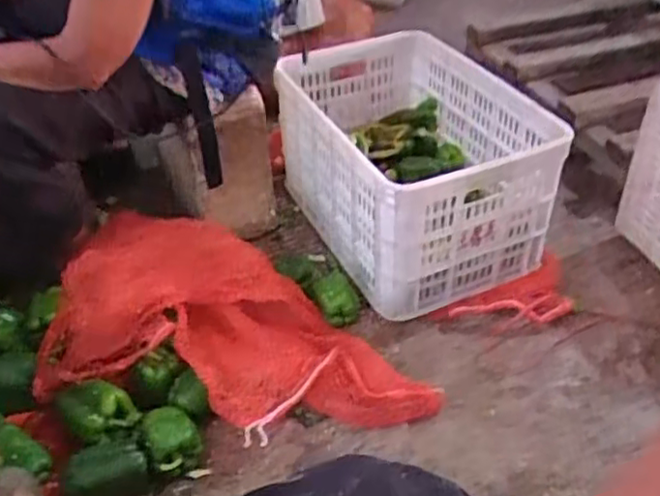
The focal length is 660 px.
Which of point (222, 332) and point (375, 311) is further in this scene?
point (375, 311)

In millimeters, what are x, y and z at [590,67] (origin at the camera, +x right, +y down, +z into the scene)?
(614, -425, 1551)

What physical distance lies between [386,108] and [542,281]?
1.543ft

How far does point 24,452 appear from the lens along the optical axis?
94.0 centimetres

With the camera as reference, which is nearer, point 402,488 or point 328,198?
point 402,488

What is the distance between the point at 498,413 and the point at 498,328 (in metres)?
0.156

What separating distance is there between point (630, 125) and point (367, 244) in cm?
60.1

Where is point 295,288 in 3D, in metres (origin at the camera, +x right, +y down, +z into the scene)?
(-0.058, 0.067, 1.108)

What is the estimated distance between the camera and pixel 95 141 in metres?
1.072

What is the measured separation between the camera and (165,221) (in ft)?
3.805

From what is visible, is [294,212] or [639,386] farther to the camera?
[294,212]

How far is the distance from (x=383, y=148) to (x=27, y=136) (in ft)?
2.121

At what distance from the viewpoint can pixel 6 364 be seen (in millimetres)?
1022

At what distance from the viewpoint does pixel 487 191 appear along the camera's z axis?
1.011 metres

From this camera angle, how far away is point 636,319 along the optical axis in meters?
1.104

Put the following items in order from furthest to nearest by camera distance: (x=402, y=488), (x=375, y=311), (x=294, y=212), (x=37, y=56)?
1. (x=294, y=212)
2. (x=375, y=311)
3. (x=37, y=56)
4. (x=402, y=488)

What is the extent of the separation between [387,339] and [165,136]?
51.1cm

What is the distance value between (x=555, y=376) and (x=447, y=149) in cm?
48.5

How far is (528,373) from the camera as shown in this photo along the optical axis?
40.88 inches

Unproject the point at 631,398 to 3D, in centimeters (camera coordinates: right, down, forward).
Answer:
(45.6, 22.8, 99.7)

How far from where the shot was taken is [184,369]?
1.022 m

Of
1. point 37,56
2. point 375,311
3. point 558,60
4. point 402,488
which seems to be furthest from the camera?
point 558,60

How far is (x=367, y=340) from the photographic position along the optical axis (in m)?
1.074
